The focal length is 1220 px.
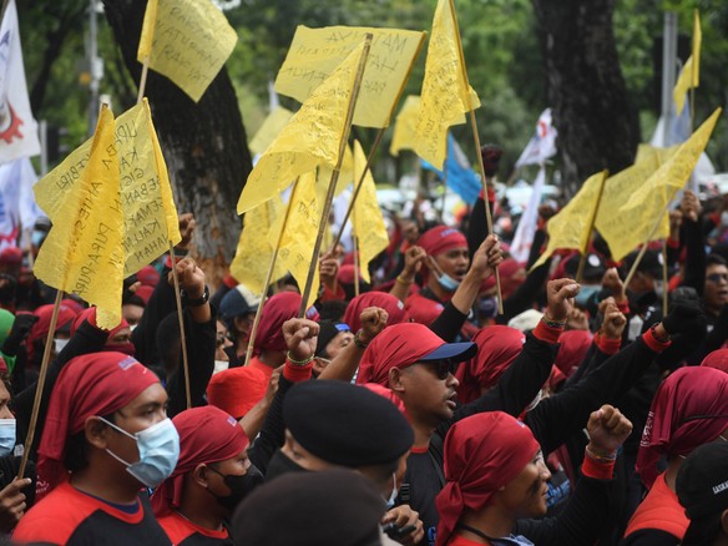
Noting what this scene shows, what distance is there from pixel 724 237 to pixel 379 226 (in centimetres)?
643

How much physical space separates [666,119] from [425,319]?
712 centimetres

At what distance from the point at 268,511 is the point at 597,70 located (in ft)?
38.5

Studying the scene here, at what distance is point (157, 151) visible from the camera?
564 cm

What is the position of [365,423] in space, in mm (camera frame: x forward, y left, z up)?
(3152, -5, -389)

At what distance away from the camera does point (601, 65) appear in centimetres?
1360

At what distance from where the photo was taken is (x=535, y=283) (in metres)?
8.61

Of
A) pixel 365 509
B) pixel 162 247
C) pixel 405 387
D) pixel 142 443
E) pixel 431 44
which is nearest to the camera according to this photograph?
pixel 365 509

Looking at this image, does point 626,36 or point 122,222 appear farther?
point 626,36

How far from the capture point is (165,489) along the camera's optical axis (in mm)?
4212

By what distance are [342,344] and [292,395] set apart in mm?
2603

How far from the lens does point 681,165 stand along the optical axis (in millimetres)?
8113

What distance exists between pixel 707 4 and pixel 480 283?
46.4ft

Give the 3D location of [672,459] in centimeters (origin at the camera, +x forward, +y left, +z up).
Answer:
(456, -116, -70)

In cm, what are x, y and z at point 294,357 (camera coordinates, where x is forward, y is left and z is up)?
(454, 26, -31)

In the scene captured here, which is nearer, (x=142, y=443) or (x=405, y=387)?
(x=142, y=443)

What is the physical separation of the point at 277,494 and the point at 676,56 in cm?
1191

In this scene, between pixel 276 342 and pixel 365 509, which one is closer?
pixel 365 509

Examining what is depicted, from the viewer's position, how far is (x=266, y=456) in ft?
15.0

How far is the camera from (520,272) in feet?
34.4

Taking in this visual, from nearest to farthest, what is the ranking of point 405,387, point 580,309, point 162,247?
point 405,387, point 162,247, point 580,309

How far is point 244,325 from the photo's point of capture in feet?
23.9

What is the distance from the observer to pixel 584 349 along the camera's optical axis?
688cm
